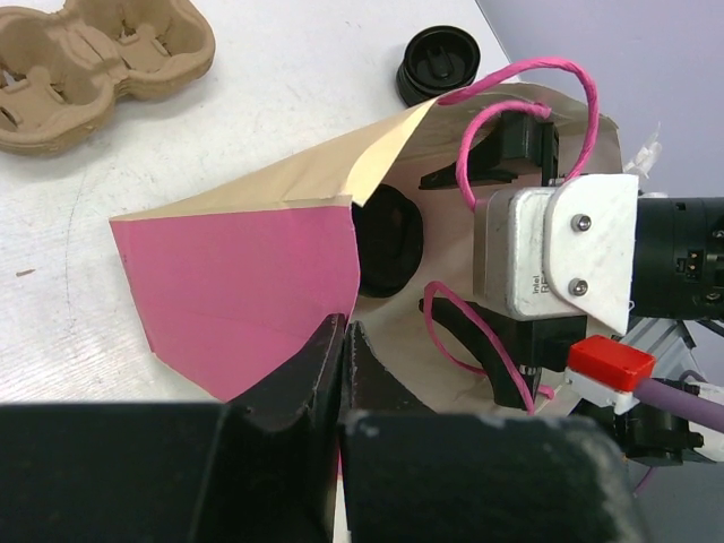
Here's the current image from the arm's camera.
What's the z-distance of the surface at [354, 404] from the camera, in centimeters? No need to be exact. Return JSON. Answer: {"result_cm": 8}
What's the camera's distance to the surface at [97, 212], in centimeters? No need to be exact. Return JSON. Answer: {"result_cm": 38}
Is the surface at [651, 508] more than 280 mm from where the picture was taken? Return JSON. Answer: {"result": true}
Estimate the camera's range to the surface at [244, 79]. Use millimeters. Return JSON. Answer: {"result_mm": 481}
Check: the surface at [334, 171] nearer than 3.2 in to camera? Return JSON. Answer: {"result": false}
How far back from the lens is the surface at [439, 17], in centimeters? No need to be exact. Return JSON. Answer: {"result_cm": 66}
